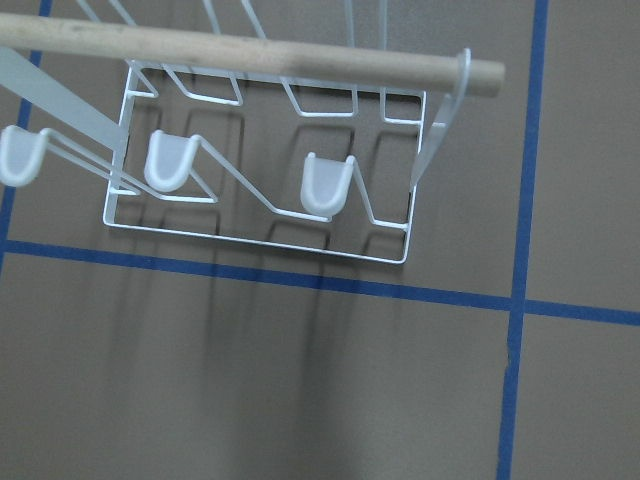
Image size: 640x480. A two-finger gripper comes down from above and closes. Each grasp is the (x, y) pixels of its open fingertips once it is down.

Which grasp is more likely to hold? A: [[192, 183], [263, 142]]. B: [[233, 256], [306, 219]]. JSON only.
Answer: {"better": "A", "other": "misses"}

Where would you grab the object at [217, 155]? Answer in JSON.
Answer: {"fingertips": [[233, 198], [259, 168]]}

